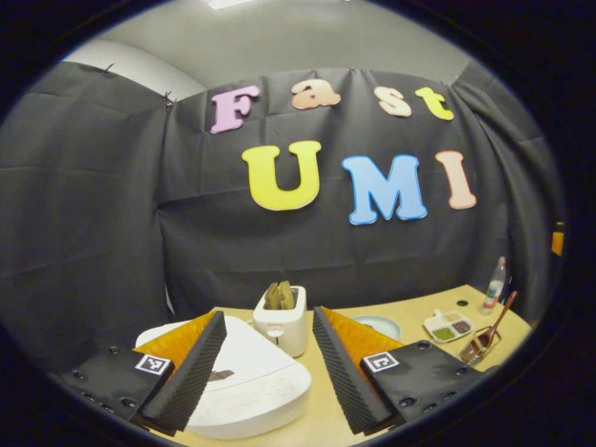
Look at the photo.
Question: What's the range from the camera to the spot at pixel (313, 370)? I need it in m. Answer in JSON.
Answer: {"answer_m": 0.391}

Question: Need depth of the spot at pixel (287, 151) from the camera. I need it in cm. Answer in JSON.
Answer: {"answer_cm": 81.2}

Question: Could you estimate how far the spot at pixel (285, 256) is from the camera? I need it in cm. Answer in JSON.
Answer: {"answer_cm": 80.3}

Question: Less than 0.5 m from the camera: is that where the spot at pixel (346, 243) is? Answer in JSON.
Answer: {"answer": false}

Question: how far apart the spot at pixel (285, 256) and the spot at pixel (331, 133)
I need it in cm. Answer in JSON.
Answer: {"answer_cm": 63.5}

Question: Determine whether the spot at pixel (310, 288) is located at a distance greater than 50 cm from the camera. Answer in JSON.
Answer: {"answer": true}

